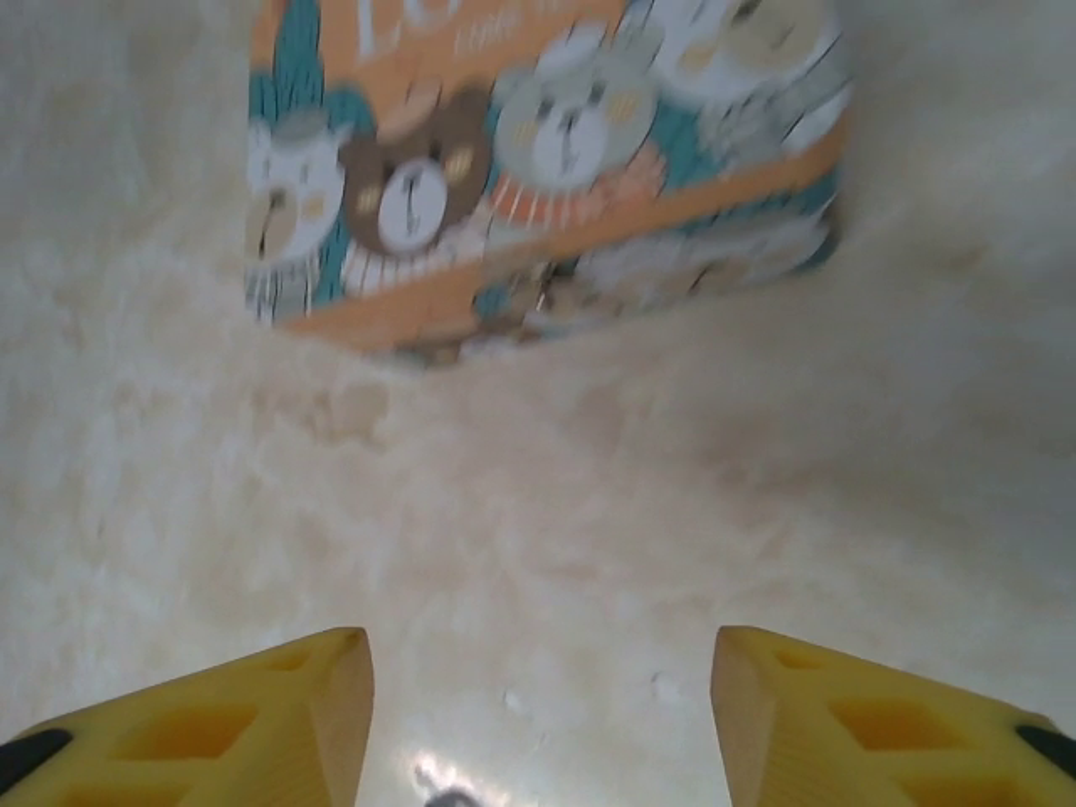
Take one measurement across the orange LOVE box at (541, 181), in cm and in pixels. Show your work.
Actual size ≈ 17.5 cm
Edge pixels: (249, 181), (836, 181)
Size in pixels = 836 − 249 = 587 px
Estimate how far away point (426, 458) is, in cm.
25.1
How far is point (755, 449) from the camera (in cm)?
20.2
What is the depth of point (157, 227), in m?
0.351
